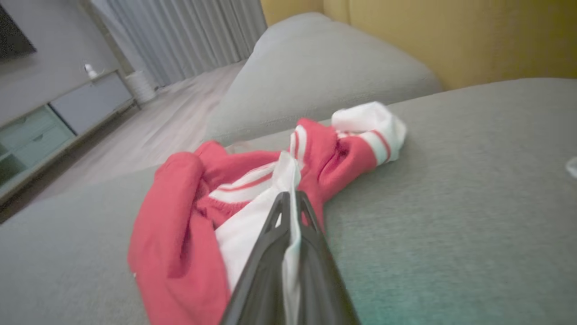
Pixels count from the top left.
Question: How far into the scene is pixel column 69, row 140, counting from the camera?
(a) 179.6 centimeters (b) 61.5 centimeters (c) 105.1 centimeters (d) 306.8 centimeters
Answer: a

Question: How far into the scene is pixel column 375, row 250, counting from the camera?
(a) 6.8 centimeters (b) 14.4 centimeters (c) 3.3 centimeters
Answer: b

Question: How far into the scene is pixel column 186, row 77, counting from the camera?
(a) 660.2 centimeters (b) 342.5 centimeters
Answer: b

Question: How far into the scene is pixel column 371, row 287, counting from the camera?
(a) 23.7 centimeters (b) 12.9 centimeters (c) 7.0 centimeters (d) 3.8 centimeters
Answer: b

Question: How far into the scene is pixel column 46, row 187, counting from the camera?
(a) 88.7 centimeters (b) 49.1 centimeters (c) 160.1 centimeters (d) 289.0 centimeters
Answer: c

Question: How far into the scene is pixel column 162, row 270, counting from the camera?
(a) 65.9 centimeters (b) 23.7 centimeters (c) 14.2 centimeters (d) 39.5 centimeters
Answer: c

